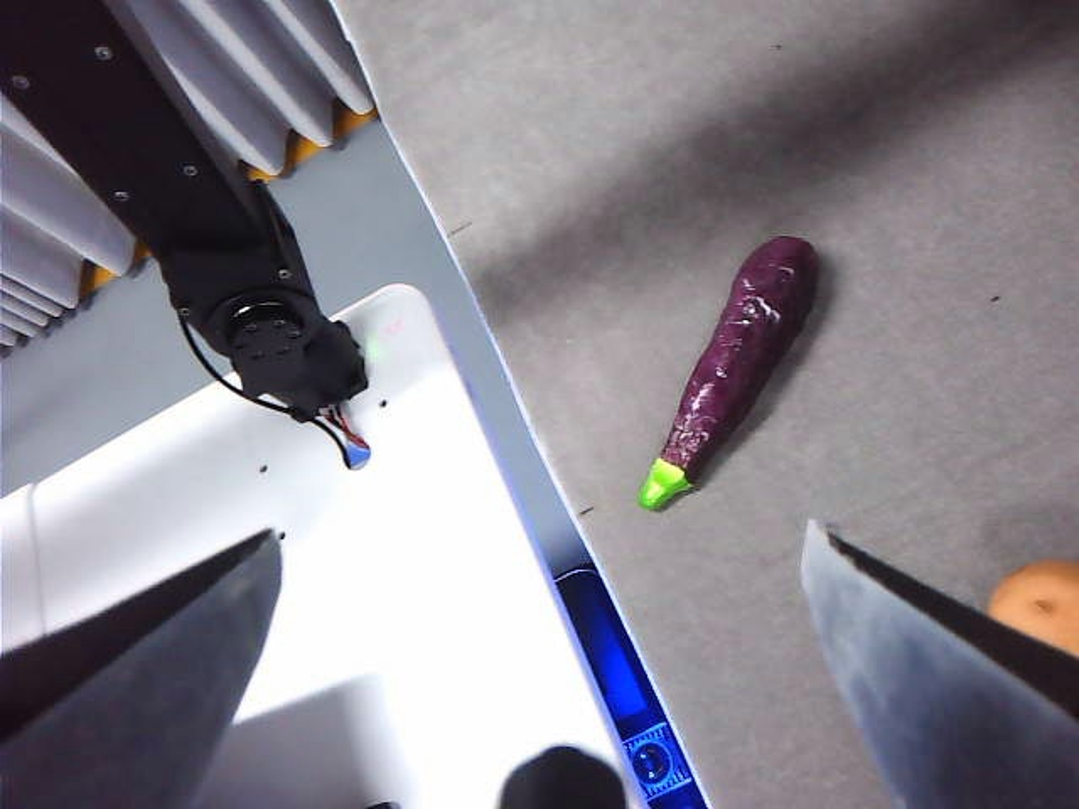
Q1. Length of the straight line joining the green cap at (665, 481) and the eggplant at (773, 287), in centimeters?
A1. 11.8 centimeters.

